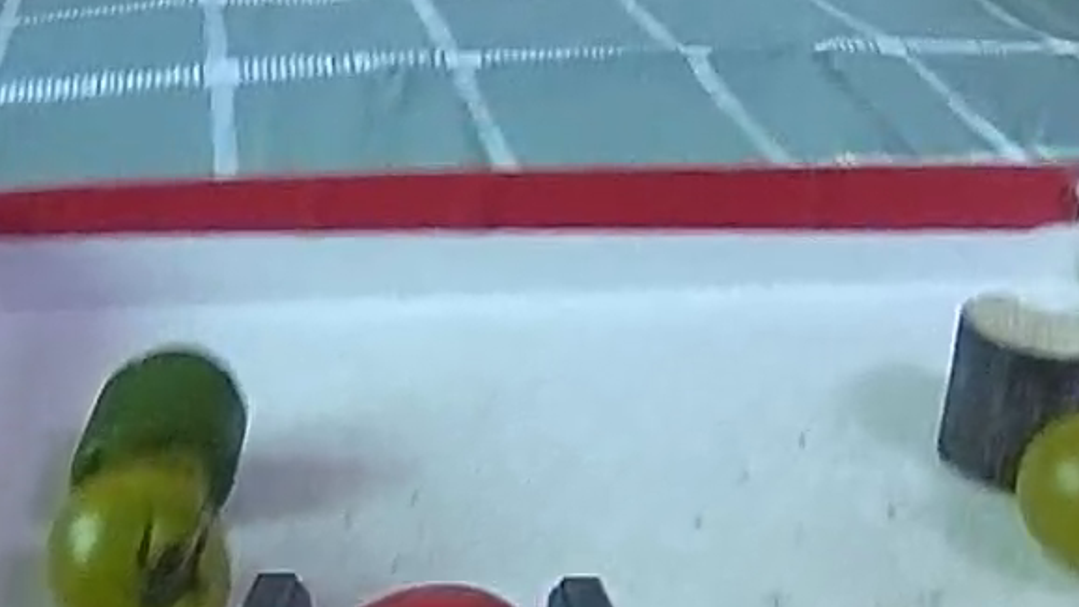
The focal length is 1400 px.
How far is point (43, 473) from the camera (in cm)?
29.9
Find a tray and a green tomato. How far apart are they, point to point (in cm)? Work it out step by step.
Tray: pixel (676, 389), depth ≈ 32.9 cm
Green tomato: pixel (137, 540), depth ≈ 23.5 cm
Gap in the image plane ≈ 11.1 cm
Depth gap = 32.9 - 23.5 = 9.4 cm
Straight-line distance = √(gap in the image plane² + depth gap²) = √(11.1² + 9.4²) = 14.5 cm
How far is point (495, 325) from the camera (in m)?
0.353
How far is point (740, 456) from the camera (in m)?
0.308
